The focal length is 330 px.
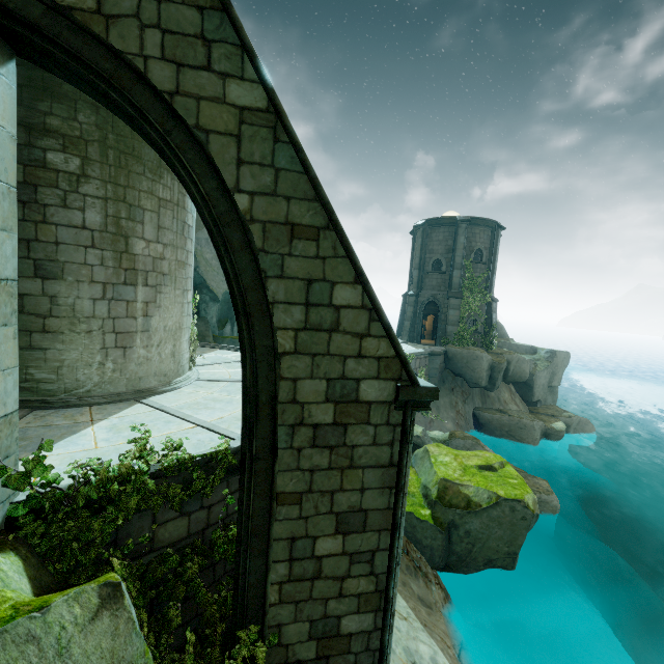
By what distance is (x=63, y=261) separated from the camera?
7.29m

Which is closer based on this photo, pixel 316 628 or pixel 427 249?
pixel 316 628

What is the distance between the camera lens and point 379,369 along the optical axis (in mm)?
4270

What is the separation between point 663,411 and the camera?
49.9 metres

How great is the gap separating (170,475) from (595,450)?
53362 mm

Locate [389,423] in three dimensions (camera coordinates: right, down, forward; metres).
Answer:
(0.76, 1.21, 4.38)

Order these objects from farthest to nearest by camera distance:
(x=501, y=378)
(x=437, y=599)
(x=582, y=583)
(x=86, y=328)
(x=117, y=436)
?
1. (x=501, y=378)
2. (x=582, y=583)
3. (x=437, y=599)
4. (x=86, y=328)
5. (x=117, y=436)

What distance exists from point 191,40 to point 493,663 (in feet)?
42.7

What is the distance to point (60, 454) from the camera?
539cm

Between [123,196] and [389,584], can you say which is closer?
[389,584]

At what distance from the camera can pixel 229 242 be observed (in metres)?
3.78

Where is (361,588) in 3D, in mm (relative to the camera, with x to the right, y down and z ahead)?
(406, 3526, 4559)

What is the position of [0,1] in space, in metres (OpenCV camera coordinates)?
(-3.12, -3.11, 3.12)

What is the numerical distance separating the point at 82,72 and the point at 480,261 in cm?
2585

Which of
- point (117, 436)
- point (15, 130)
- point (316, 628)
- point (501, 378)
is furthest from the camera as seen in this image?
point (501, 378)

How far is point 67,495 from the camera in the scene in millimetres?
4027

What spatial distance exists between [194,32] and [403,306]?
2778cm

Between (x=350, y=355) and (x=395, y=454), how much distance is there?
1524 mm

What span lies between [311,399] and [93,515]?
3185mm

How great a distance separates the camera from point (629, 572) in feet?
50.7

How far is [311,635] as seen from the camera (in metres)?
4.46

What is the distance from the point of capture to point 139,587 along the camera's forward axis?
4586 millimetres
